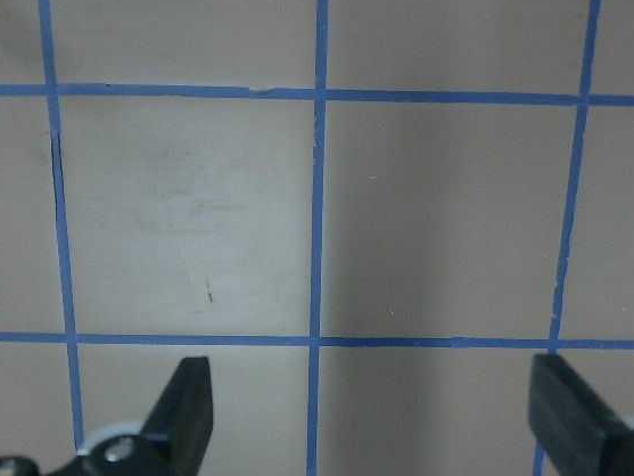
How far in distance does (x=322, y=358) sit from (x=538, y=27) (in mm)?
366

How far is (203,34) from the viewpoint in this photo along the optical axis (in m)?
0.469

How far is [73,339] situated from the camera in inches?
20.87

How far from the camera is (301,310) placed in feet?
1.711

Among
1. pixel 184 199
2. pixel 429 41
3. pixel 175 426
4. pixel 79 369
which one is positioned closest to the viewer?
pixel 175 426

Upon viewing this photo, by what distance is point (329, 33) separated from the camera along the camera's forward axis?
18.39 inches

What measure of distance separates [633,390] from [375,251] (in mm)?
307

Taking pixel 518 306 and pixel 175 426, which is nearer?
pixel 175 426

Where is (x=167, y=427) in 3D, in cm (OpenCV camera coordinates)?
(-3.1, 3.9, 11.1)

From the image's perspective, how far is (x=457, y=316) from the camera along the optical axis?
0.521m

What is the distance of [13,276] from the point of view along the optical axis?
1.695 feet

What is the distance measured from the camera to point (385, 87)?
47.6cm

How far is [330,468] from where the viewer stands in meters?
0.559

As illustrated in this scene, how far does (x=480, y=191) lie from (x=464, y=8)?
6.41 inches

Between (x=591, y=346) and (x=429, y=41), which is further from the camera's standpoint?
(x=591, y=346)

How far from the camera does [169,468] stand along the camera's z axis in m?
0.099

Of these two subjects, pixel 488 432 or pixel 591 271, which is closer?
pixel 591 271

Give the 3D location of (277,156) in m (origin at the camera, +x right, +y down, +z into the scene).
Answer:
(-0.037, -0.075, 0.490)

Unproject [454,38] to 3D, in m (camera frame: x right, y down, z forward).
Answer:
(0.122, -0.177, 0.467)

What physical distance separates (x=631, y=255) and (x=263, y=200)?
1.175 feet

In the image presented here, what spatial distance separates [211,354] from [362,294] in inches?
6.38

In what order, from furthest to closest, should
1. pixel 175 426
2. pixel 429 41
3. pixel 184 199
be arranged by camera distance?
pixel 184 199 > pixel 429 41 > pixel 175 426

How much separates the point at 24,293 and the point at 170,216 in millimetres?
163
